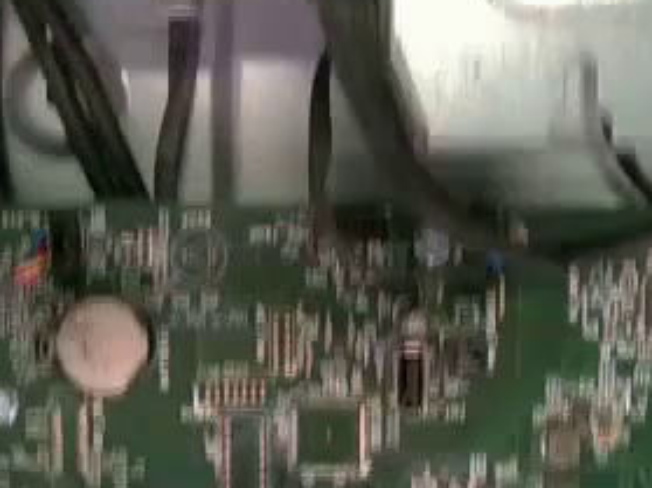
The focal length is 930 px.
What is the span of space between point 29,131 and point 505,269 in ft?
0.372

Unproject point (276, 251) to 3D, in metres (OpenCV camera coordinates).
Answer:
(-0.011, 0.002, 0.201)

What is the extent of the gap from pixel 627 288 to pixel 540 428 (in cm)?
3.6

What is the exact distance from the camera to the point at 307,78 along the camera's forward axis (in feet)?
0.698

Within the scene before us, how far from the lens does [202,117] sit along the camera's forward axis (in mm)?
214

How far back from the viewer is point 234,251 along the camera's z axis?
0.660ft

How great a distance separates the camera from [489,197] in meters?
0.210

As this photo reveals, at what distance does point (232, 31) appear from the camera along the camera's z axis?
0.212 metres

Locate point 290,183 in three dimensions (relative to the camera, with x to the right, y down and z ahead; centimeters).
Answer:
(-0.8, -1.4, 21.4)

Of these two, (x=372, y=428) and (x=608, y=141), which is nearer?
(x=608, y=141)

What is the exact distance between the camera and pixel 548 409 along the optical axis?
0.205 meters

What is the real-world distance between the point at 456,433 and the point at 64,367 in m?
0.086

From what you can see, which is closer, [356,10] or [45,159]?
[356,10]

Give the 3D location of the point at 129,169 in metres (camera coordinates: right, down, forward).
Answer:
(-0.045, -0.017, 0.211)

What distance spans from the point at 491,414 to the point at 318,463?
0.129 ft

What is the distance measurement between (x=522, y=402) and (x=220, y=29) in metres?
0.108

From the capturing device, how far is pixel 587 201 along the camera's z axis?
0.695 feet

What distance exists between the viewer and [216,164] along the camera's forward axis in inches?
8.45

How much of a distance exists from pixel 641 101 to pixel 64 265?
12.8 cm

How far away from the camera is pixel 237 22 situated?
212 mm

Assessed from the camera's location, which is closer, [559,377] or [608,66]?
[608,66]
